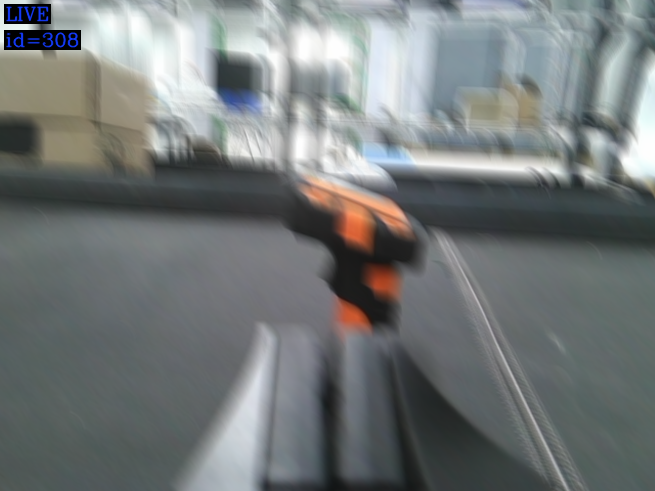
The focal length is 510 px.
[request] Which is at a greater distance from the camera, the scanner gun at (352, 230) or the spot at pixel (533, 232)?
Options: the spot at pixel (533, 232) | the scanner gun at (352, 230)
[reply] the spot at pixel (533, 232)
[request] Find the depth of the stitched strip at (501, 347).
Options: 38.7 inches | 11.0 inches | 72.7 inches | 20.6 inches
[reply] 20.6 inches
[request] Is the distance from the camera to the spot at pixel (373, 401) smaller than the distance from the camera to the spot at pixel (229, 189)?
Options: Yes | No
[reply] Yes
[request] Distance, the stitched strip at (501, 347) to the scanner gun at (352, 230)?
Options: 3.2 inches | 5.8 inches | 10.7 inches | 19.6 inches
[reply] 10.7 inches
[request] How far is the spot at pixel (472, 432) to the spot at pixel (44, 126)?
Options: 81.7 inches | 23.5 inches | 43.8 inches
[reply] 43.8 inches
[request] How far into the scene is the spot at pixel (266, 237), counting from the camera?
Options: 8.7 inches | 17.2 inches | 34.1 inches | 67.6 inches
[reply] 34.1 inches
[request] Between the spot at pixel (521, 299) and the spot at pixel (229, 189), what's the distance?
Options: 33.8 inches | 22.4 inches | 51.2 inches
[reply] 22.4 inches
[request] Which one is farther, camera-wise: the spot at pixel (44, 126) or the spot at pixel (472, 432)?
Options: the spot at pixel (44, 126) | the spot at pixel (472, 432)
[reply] the spot at pixel (44, 126)
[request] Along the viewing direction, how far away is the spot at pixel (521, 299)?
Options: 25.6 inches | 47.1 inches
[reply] 25.6 inches
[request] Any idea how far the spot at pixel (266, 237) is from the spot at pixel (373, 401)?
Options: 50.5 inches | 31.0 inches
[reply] 31.0 inches
